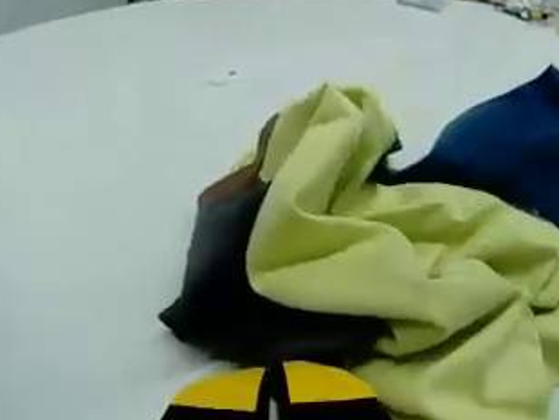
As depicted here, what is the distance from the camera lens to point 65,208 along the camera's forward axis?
22.9 centimetres

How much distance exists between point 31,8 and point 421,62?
237.5cm

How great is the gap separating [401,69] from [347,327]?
1.388 feet

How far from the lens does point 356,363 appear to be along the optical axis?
13.6 cm

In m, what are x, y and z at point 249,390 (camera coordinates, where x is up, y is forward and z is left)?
(-0.047, 0.091, 0.007)

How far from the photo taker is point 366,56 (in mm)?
491

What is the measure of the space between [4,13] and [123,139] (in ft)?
7.757

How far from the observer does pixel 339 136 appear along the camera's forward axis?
17.0 centimetres

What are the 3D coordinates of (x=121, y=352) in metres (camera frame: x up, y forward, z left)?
(-0.067, 0.158, 0.072)

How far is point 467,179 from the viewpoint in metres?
0.218

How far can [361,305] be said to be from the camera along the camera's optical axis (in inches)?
4.93

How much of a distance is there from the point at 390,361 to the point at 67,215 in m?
0.209

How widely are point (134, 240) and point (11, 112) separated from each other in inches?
10.87

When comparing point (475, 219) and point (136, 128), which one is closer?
point (475, 219)

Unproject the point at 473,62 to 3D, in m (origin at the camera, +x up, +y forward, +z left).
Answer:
(0.239, 0.537, -0.320)

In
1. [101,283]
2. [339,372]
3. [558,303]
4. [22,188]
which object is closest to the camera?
[339,372]

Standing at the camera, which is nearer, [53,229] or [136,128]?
[53,229]

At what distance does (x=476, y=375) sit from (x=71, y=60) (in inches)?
22.70

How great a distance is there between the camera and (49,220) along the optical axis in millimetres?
219

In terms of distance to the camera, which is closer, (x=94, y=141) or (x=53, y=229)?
(x=53, y=229)

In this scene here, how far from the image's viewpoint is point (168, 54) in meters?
0.462

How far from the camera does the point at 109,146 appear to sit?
0.288 meters

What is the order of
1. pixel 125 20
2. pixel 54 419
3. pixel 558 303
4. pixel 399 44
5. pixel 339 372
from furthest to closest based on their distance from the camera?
1. pixel 125 20
2. pixel 399 44
3. pixel 558 303
4. pixel 54 419
5. pixel 339 372
